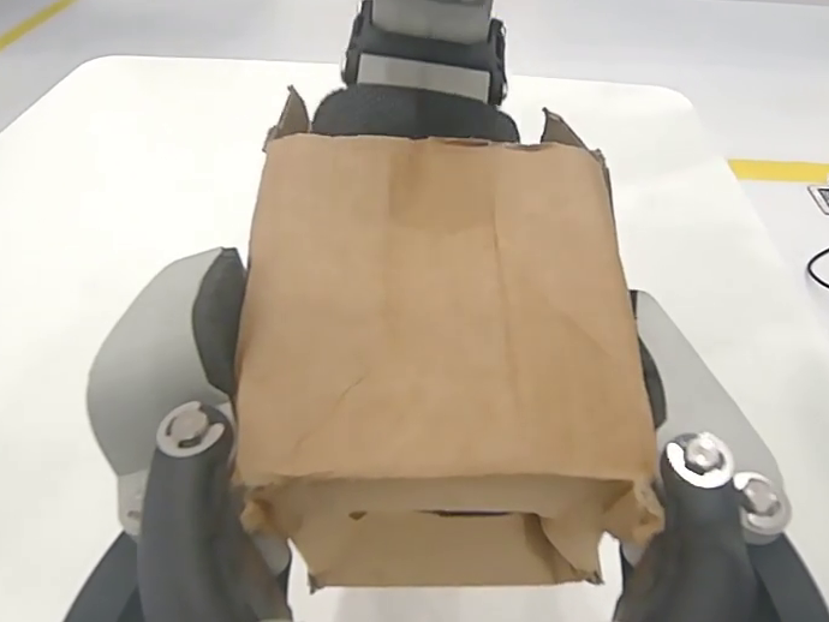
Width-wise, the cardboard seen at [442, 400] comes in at 0.07 metres.
